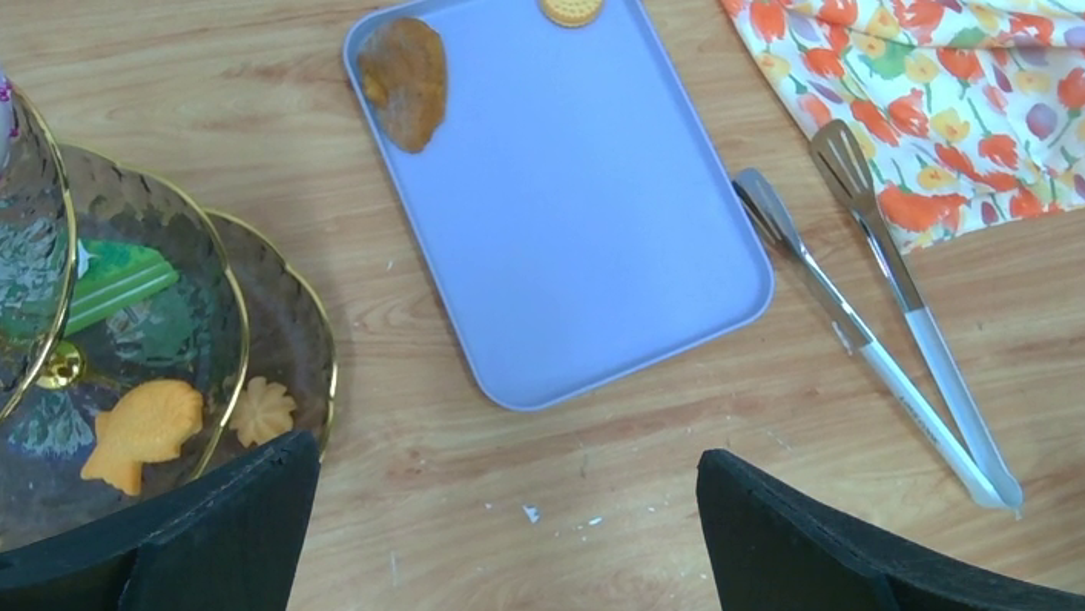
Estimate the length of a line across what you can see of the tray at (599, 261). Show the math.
Actual span ≈ 22.2 cm
Edge pixels: (413, 231), (694, 111)
Apparent span = √((694 - 413)² + (231 - 111)²) = 306 px
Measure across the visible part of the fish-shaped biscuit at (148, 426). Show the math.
Actual span ≈ 6.2 cm
Edge pixels: (91, 479), (191, 387)
Apparent span = √((191 - 91)² + (479 - 387)²) = 136 px
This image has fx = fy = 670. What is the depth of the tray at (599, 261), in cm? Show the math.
Depth = focal length · actual span / apparent span = 670 · 22.2 / 306 = 48.6 cm
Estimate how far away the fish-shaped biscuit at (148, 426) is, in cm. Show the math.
Depth = focal length · actual span / apparent span = 670 · 6.2 / 136 = 30.5 cm
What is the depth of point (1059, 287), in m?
0.488
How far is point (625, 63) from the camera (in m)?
0.489
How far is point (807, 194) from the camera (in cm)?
48.5
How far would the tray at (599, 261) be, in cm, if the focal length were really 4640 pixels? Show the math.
Depth = focal length · actual span / apparent span = 4640 · 22.2 / 306 = 336.6 cm
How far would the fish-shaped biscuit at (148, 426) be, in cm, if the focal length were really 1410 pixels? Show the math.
Depth = focal length · actual span / apparent span = 1410 · 6.2 / 136 = 64.3 cm
